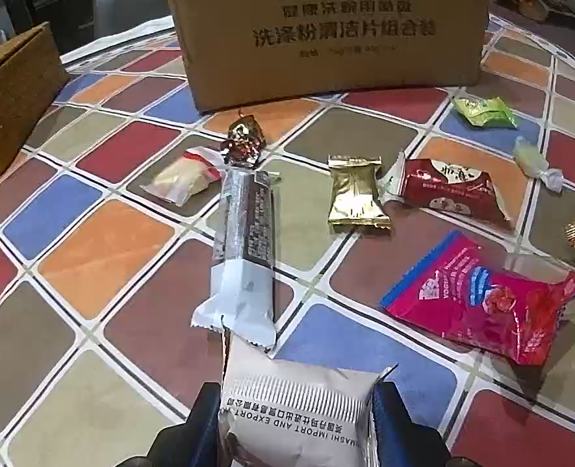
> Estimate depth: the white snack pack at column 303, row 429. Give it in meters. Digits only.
0.092
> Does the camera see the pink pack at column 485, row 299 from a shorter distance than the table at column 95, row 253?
Yep
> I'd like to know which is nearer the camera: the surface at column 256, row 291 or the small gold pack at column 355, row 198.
surface at column 256, row 291
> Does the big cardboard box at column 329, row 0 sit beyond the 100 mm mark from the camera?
Yep
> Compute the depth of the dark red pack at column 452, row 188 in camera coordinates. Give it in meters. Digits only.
0.182
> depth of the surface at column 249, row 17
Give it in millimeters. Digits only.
242
